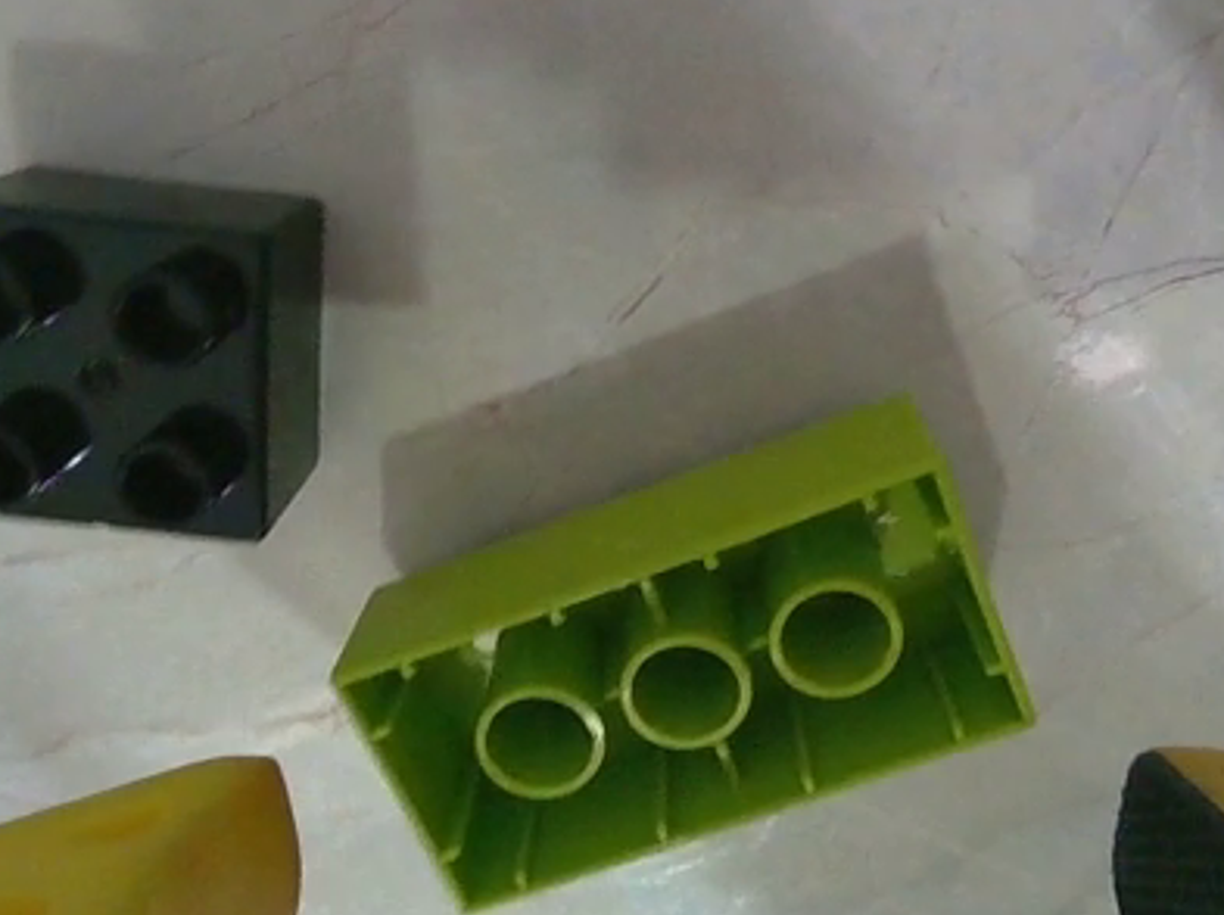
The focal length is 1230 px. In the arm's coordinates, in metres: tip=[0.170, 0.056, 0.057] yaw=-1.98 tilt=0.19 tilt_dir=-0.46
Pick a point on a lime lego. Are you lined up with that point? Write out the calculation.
Lime lego: pixel (689, 652)
Going straight down, the gripper lands at: (703, 629)
Gap right in the picture ≈ -0.002 m
Gap up in the picture ≈ -0.006 m
Picture right, in the arm's axes = (cos(yaw), sin(yaw)) = (cos(-1.98), sin(-1.98)) = (-0.398, -0.917)
Picture up, in the arm's axes = (-sin(yaw), cos(yaw)) = (0.917, -0.398)
Move = gap right · picture right + gap up · picture up = -0.002 · (-0.398, -0.917) + (-0.006) · (0.917, -0.398) = (-0.005, 0.004) m
New position = tip + move = (0.170, 0.056) + (-0.005, 0.004) = (0.165, 0.060) m
Length of the move = √((-0.005)² + 0.004²) = 0.006 m
Lined up (within 0.02 m)? 0.006 < 0.02, so yes
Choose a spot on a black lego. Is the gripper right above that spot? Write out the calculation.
Black lego: pixel (123, 353)
Going straight down, the gripper lands at: (703, 629)
Gap right in the picture ≈ -0.053 m
Gap up in the picture ≈ 0.031 m
Picture right, in the arm's axes = (cos(yaw), sin(yaw)) = (cos(-1.98), sin(-1.98)) = (-0.398, -0.917)
Picture up, in the arm's axes = (-sin(yaw), cos(yaw)) = (0.917, -0.398)
Move = gap right · picture right + gap up · picture up = -0.053 · (-0.398, -0.917) + 0.031 · (0.917, -0.398) = (0.050, 0.036) m
New position = tip + move = (0.170, 0.056) + (0.050, 0.036) = (0.220, 0.092) m
Length of the move = √(0.050² + 0.036²) = 0.062 m
Lined up (within 0.02 m)? 0.062 ≥ 0.02, so no
